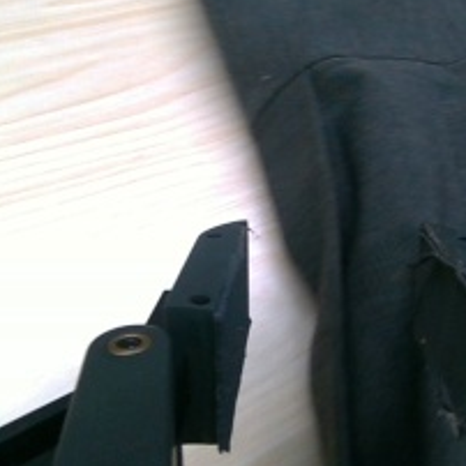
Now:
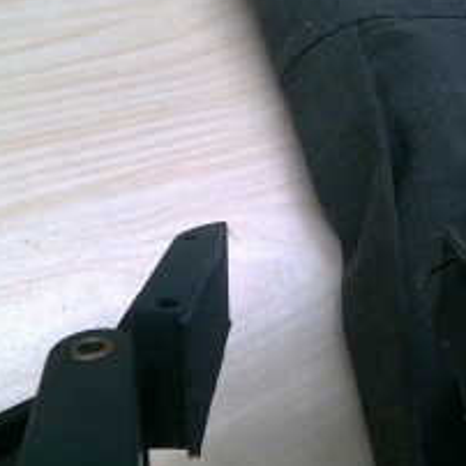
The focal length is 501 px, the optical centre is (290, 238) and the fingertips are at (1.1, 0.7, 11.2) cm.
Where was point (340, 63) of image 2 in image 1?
[296, 117]
